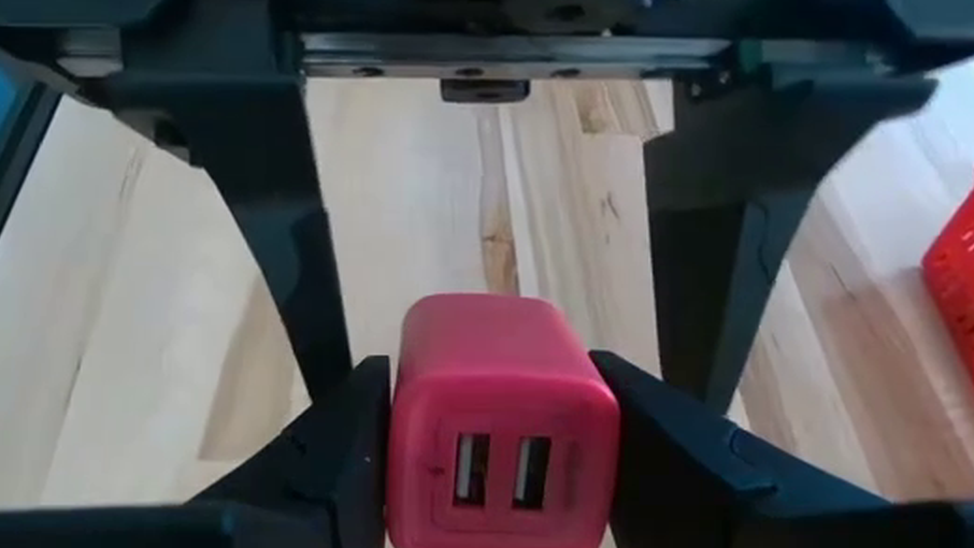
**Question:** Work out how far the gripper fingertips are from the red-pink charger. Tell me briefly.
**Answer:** About 0.028 m straight-line.

